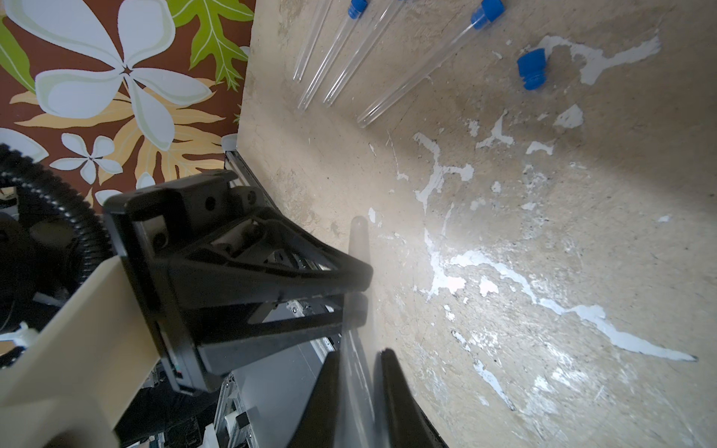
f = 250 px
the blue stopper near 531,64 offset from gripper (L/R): Right: 11.6 centimeters
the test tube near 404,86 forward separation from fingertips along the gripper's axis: 22.5 centimeters
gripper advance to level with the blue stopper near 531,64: 13.4 centimeters
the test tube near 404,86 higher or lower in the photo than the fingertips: Higher
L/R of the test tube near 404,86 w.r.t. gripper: Right
